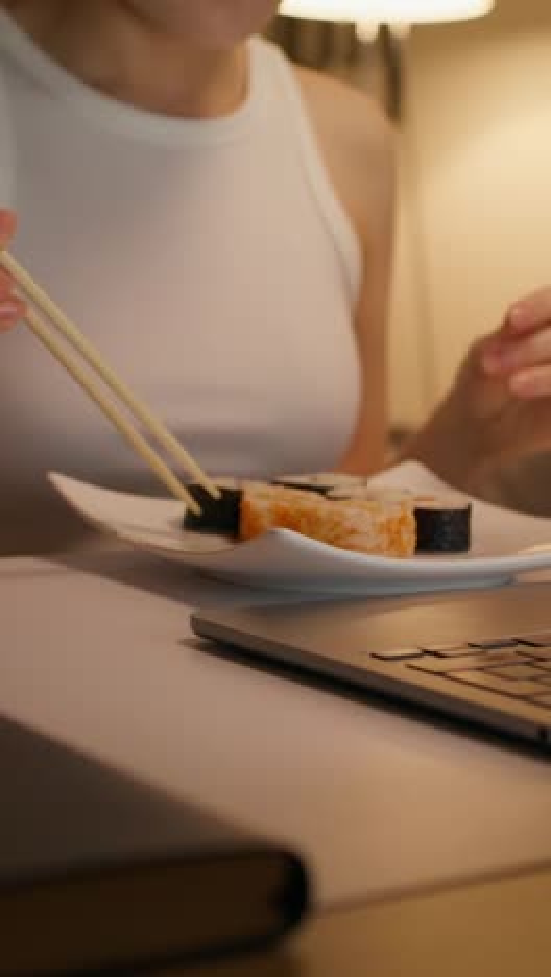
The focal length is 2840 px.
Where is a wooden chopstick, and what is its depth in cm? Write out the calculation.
Location: (111, 412)
Opposite edges: (28, 310), (199, 514)
Span in pixels = sqrt((199 - 28)**2 + (514 - 310)**2) = 266 px
Physical span ~ 14.0 cm
Depth = focal length * physical span / span in pixels = 2840 * 14.0 / 266 = 149.5 cm
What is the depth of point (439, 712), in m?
1.139
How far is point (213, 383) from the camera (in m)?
1.880
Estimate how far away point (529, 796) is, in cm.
106.3
